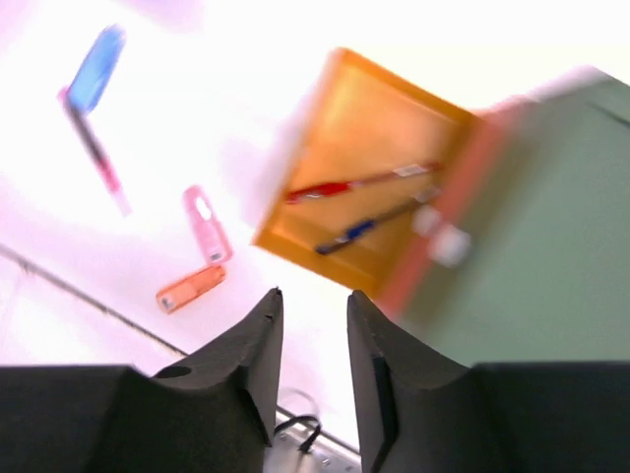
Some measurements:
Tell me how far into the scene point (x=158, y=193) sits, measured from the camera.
16.1 inches.
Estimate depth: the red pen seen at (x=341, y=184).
15.1 inches.
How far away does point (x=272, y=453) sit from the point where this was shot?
16.9 inches.
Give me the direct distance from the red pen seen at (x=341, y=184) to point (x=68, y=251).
12.5 inches.
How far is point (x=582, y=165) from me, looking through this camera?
6.3 inches.
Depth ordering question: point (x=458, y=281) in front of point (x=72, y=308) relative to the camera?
Yes.
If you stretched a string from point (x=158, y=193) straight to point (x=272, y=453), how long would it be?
12.2 inches.
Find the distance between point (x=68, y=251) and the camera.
17.2 inches.
